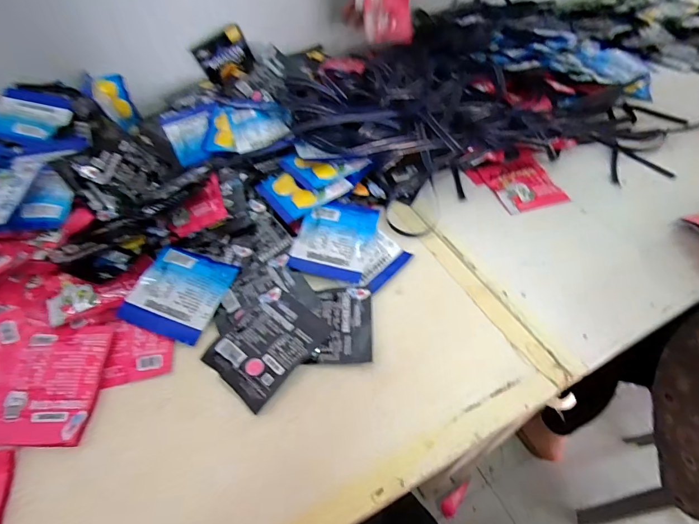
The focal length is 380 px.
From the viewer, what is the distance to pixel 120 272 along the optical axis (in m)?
0.419

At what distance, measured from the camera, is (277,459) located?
0.326 m

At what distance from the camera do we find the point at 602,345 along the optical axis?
373mm

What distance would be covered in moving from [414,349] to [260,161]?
0.338 m

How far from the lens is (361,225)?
0.457m

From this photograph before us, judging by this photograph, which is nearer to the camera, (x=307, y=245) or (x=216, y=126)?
(x=307, y=245)

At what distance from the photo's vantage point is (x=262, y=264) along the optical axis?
1.469 ft

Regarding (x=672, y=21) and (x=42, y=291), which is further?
(x=672, y=21)

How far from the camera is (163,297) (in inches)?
16.15

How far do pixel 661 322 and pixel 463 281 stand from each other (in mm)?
199

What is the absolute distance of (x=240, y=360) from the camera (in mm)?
365

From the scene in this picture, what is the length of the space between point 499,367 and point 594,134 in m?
0.431

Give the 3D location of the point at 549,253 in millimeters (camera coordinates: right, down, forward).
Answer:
(238, -11, 452)

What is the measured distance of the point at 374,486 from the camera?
30.6cm

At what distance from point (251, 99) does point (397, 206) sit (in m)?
0.308

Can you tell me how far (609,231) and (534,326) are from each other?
0.618 ft

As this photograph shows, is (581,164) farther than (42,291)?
Yes

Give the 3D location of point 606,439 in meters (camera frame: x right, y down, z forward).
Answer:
(0.675, 0.466, 0.996)

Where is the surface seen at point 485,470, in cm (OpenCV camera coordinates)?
(33.8, 51.7, 94.2)

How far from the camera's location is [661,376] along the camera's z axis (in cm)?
54.9

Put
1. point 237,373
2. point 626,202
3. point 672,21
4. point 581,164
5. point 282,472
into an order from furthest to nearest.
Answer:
1. point 672,21
2. point 581,164
3. point 626,202
4. point 237,373
5. point 282,472

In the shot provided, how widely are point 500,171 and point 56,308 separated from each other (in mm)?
563

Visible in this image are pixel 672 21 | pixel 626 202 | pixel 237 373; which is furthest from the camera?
pixel 672 21
